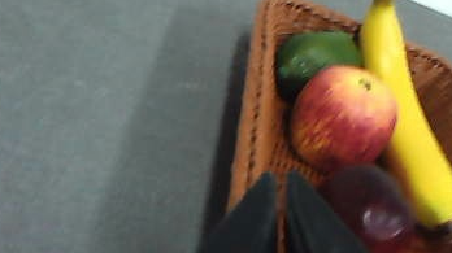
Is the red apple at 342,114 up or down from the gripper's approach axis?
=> down
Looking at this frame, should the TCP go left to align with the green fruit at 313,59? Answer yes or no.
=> No.
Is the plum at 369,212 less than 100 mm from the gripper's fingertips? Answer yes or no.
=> No.
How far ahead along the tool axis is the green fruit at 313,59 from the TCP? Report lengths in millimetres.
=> 308
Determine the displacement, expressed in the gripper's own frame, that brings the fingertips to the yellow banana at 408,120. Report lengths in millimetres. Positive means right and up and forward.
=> 93, -133, 287
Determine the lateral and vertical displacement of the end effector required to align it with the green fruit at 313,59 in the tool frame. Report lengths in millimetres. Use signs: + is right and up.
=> 23, -93
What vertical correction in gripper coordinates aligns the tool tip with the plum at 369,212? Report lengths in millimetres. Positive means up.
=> -124
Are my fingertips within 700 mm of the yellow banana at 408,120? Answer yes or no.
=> Yes.
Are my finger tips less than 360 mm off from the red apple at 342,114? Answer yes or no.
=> Yes.
